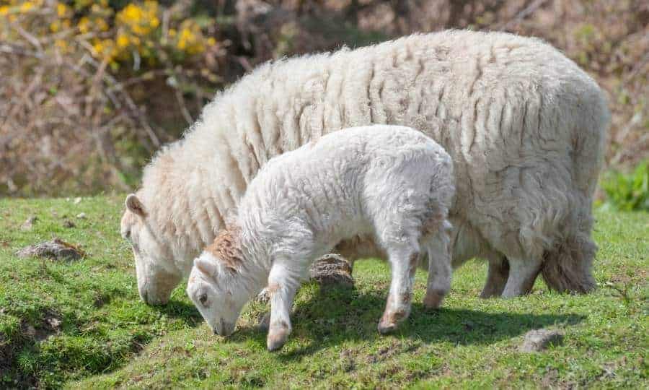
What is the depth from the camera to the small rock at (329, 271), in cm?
1240.6
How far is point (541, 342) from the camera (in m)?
9.242
